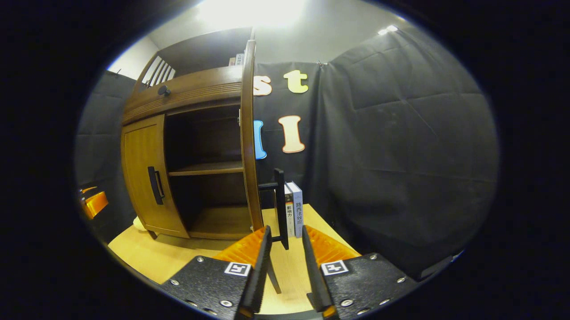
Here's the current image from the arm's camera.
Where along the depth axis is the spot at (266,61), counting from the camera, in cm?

104.9

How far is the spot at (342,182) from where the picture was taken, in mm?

782

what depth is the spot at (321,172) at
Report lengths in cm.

101.2

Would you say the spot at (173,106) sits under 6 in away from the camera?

no

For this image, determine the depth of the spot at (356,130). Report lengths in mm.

706

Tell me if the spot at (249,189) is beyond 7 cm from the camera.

yes

